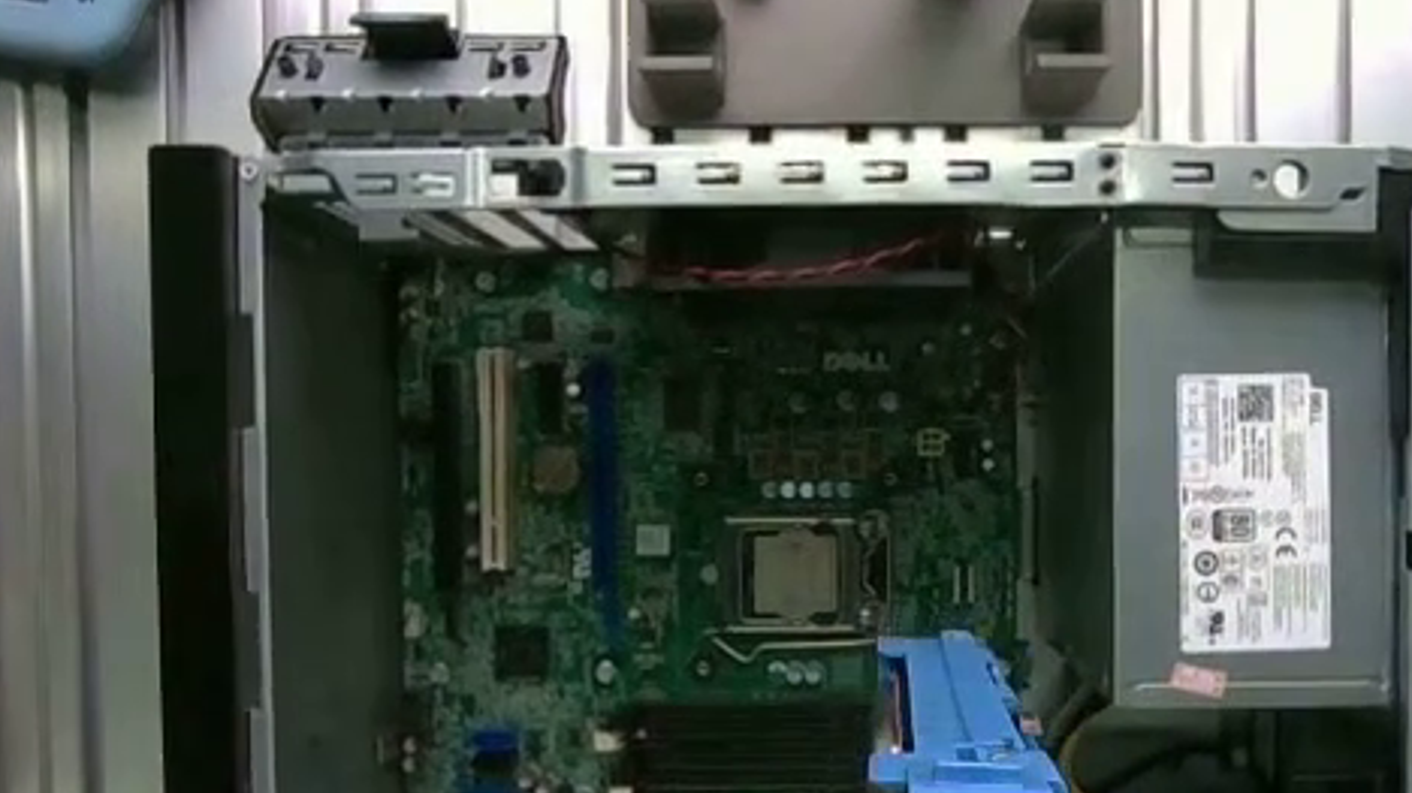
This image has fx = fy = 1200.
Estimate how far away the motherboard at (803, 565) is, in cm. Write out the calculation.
True size ≈ 24.3 cm
Edges: (405, 565), (1018, 565)
Size in pixels = 1018 - 405 = 613 px
Depth = focal length · true size / size in pixels = 1200 · 24.3 / 613 = 47.6 cm
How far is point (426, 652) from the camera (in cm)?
47.2
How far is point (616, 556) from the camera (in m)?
0.472
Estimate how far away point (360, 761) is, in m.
0.437
